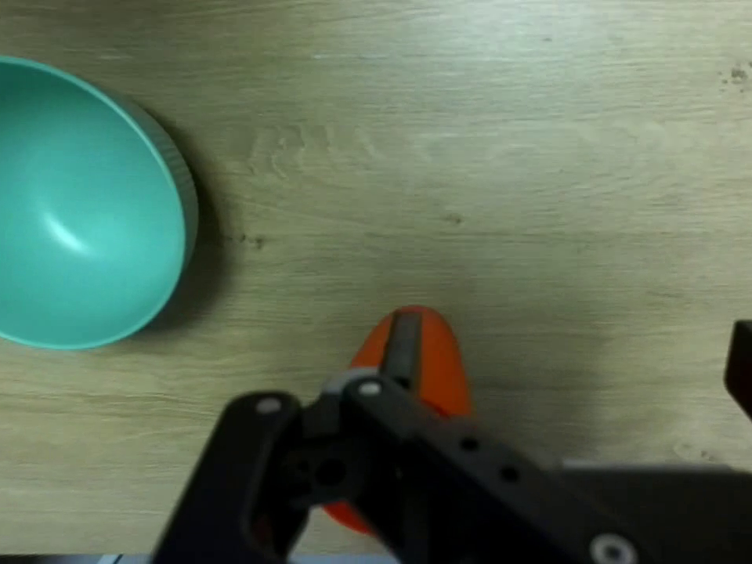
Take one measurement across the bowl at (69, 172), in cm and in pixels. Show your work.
Actual span ≈ 14.5 cm
Edges: (74, 76), (74, 349)
Span in pixels = 349 - 76 = 273 px
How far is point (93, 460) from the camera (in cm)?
42.2
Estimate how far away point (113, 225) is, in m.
0.35
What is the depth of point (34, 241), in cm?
34.5
